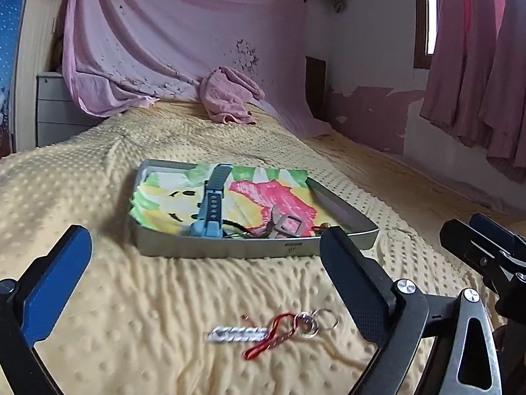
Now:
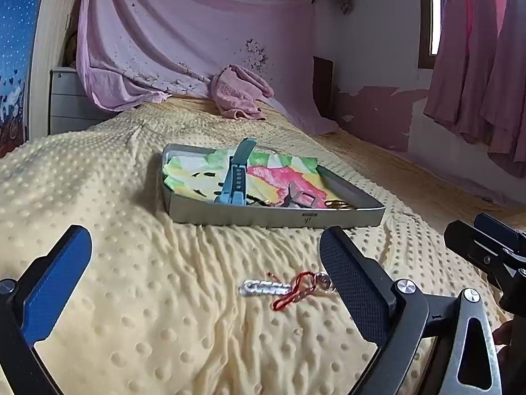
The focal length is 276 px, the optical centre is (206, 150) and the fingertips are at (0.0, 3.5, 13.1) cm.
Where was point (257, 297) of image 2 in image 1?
[228, 345]
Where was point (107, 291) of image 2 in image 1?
[61, 344]
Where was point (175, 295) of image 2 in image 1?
[135, 346]
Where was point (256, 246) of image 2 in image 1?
[231, 284]
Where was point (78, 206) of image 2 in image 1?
[36, 244]
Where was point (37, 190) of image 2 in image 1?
out of view
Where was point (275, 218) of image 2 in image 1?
[254, 250]
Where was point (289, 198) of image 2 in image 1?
[272, 225]
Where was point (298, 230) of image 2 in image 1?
[281, 261]
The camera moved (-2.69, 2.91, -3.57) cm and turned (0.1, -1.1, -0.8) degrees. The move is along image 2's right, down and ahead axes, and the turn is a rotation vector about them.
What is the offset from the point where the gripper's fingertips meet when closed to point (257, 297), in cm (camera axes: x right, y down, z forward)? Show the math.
Match in image 1: (228, 345)
Lens distortion: too large to triangulate
Estimated depth ≈ 22.0 cm
Right of the camera ≈ 4.6 cm
Down from the camera ≈ 13.2 cm
From the fingertips = (right, down, depth) - fingertips = (4.6, 13.2, 22.0) - (0.0, 3.5, 13.1) = (4.6, 9.7, 8.9) cm
Between the fingers? no
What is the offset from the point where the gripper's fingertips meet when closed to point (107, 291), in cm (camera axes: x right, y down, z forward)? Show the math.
Match in image 1: (61, 344)
Lens distortion: too large to triangulate
Estimated depth ≈ 16.9 cm
Right of the camera ≈ -7.1 cm
Down from the camera ≈ 10.1 cm
From the fingertips = (right, down, depth) - fingertips = (-7.1, 10.1, 16.9) - (0.0, 3.5, 13.1) = (-7.1, 6.6, 3.8) cm
Between the fingers? no
